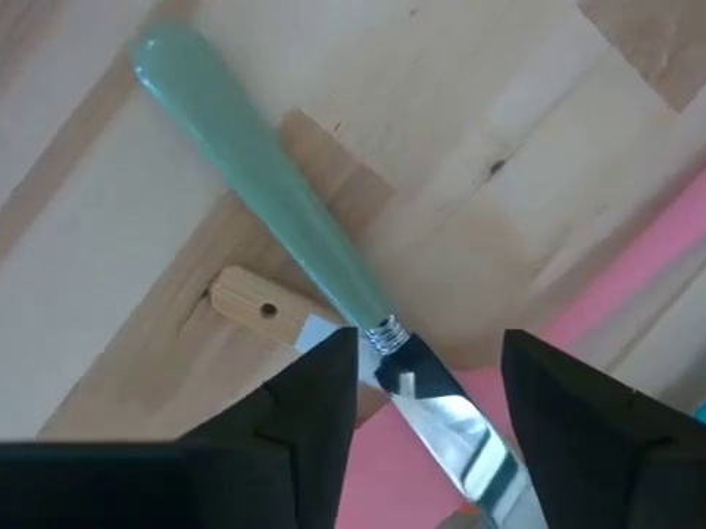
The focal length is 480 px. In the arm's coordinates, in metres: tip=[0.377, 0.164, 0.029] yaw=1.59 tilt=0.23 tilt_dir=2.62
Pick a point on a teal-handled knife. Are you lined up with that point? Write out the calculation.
Teal-handled knife: at (186, 75)
Where the gripper would land: (408, 308)
Gap right in the picture ~ -0.060 m
Gap up in the picture ~ 0.065 m
Picture right, in the arm's axes = (cos(yaw), sin(yaw)) = (cos(1.59), sin(1.59)) = (-0.019, 1.000)
Picture up, in the arm's axes = (-sin(yaw), cos(yaw)) = (-1.000, -0.019)
Move = gap right * picture right + gap up * picture up = -0.060 * (-0.019, 1.000) + 0.065 * (-1.000, -0.019) = (-0.064, -0.061) m
New position = tip + move = (0.377, 0.164) + (-0.064, -0.061) = (0.313, 0.103) m
Distance to move = sqrt((-0.064)**2 + (-0.061)**2) = 0.088 m
Lined up (within 0.02 m)? 0.088 >= 0.02, so no
